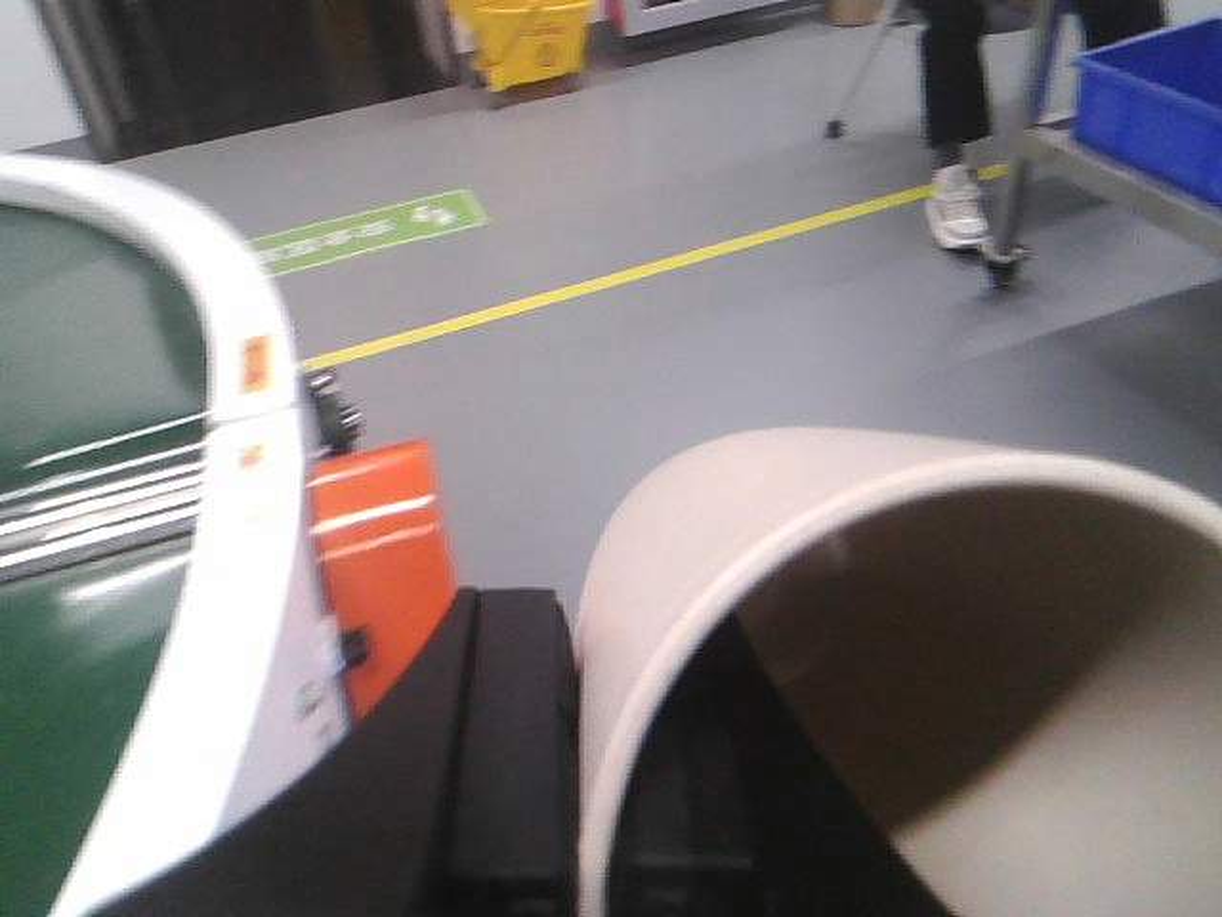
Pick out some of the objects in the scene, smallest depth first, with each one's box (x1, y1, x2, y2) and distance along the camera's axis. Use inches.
1. blue plastic crate: [1075, 17, 1222, 204]; 65.9 in
2. metal cart: [983, 0, 1222, 288]; 74.9 in

